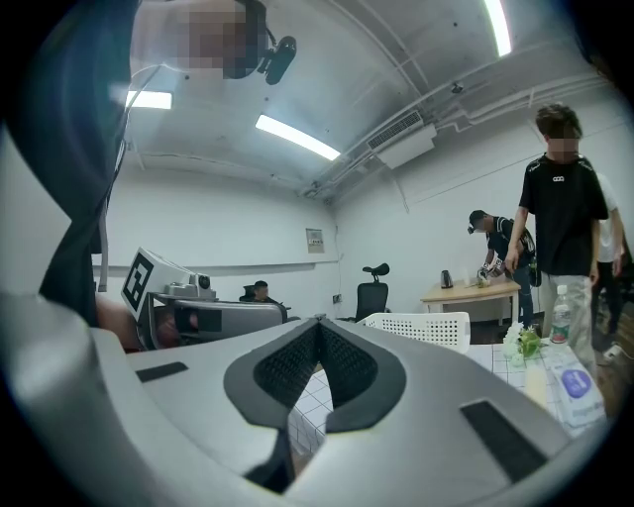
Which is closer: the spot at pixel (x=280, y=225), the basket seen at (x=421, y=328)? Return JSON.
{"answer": "basket seen at (x=421, y=328)"}
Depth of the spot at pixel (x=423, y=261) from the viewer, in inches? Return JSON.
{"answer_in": 87.3}
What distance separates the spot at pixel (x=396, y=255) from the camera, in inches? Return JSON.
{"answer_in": 102.7}
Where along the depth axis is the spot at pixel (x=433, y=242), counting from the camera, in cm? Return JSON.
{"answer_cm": 209.6}
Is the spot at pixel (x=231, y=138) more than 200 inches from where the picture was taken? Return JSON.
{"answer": false}
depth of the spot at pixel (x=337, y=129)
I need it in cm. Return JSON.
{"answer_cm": 208.2}
